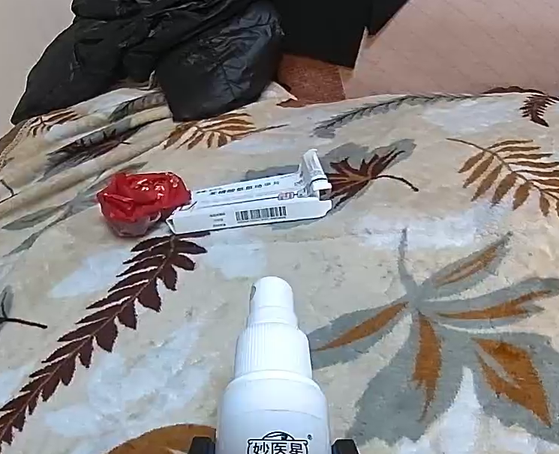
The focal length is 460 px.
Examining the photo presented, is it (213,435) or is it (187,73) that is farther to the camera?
(187,73)

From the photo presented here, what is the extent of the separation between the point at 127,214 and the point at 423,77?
42.6 centimetres

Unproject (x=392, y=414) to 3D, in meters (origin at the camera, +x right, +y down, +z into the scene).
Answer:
(0.050, 0.080, 0.184)

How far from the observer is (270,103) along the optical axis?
1.868 ft

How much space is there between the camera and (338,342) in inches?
8.98

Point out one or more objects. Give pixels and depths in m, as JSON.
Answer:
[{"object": "small tube", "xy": [255, 204], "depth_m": 0.338}, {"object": "red wrapper", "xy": [139, 197], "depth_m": 0.339}]

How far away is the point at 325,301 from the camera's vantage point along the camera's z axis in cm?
25.6

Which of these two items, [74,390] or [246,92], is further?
[246,92]

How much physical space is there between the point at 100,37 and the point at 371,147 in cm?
44.7

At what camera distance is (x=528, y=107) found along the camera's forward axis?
46.1 centimetres

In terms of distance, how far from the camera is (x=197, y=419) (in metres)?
0.204

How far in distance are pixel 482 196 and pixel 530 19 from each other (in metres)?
0.375

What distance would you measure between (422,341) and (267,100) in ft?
1.403

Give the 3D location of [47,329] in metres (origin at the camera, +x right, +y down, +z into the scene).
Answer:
(-0.159, 0.064, 0.282)

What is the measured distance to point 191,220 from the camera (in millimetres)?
342

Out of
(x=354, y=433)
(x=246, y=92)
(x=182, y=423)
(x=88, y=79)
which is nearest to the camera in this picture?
(x=354, y=433)

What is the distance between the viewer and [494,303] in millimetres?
228

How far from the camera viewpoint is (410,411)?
0.184m
